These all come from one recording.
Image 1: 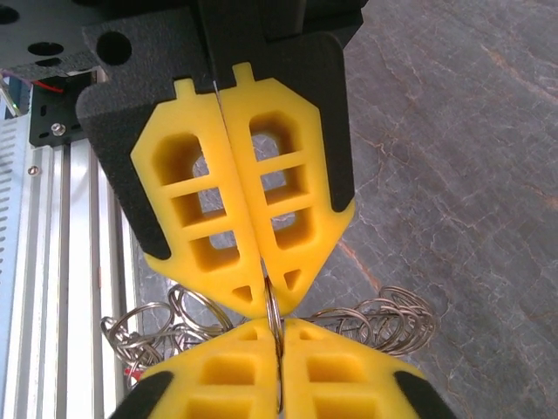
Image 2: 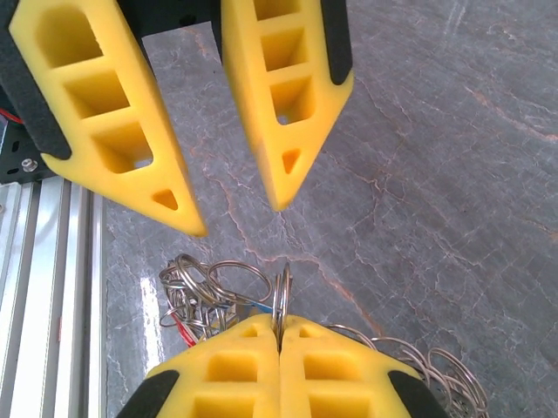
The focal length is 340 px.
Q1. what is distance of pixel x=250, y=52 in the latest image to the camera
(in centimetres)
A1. 7.8 cm.

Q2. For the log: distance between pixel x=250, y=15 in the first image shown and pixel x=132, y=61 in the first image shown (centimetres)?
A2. 2.4 cm.

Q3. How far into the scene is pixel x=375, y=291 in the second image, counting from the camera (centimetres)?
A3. 25.4 cm.

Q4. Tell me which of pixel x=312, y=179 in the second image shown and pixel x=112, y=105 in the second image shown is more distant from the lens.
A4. Pixel x=312, y=179 in the second image shown.

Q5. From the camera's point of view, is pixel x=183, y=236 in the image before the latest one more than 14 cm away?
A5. No.

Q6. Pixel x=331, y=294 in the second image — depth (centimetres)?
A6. 25.5 cm.

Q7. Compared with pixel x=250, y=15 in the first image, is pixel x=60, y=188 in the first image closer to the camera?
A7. No.

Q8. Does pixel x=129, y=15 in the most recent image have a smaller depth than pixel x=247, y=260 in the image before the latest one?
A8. No.

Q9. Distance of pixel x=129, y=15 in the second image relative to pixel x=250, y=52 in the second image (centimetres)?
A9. 5.7 cm.

